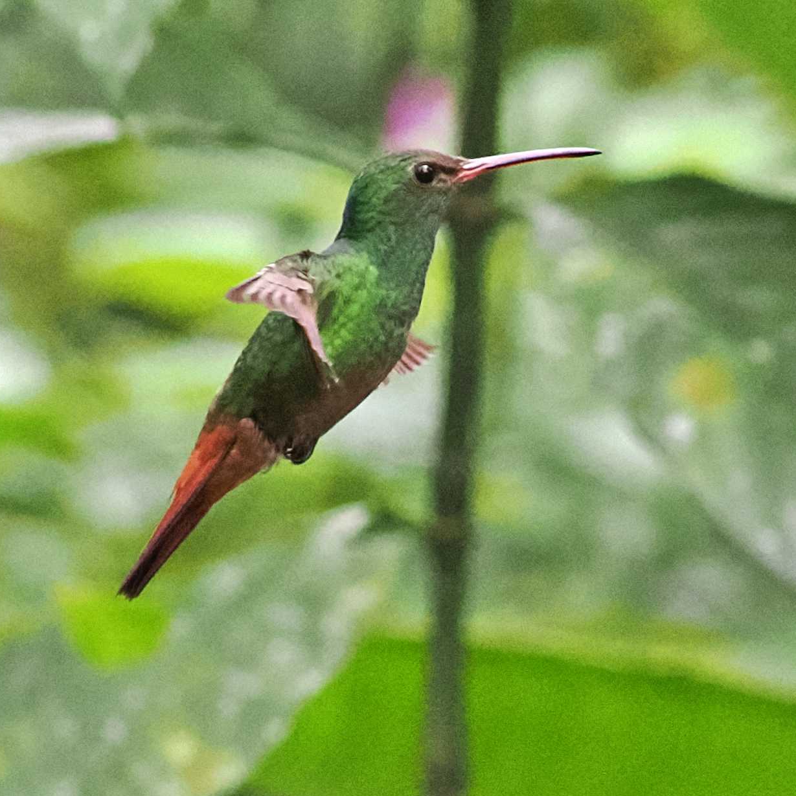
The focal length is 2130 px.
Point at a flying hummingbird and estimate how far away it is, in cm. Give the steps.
Position in the image: (322, 334)
Edges: (124, 592), (521, 151)
Size in pixels = sqrt((521 - 124)**2 + (592 - 151)**2) = 593 px
Actual size ~ 9.5 cm
Depth = focal length * actual size / size in pixels = 2130 * 9.5 / 593 = 34.1 cm
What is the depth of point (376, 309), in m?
0.34
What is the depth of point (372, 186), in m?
0.36
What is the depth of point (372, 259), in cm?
35.3
